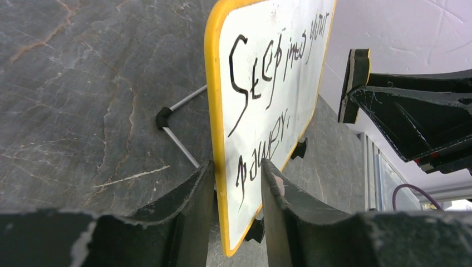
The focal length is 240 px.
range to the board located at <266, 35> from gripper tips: 0.083m
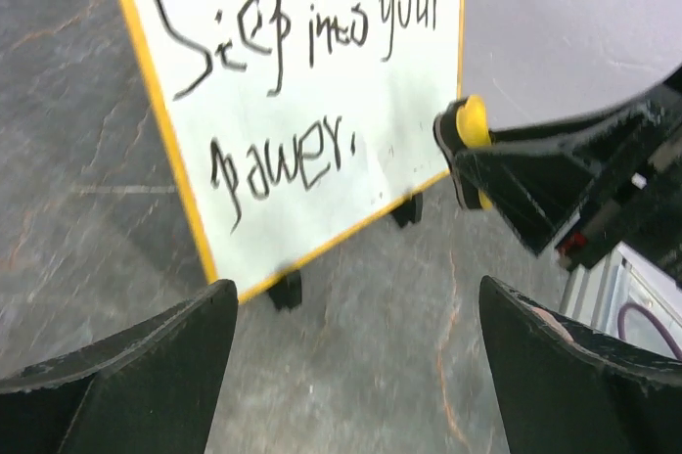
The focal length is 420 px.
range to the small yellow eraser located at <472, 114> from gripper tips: 0.156m
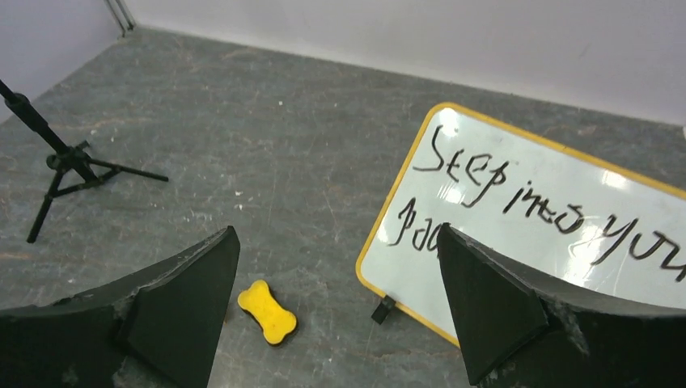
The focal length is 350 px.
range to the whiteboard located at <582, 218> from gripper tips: 0.255m
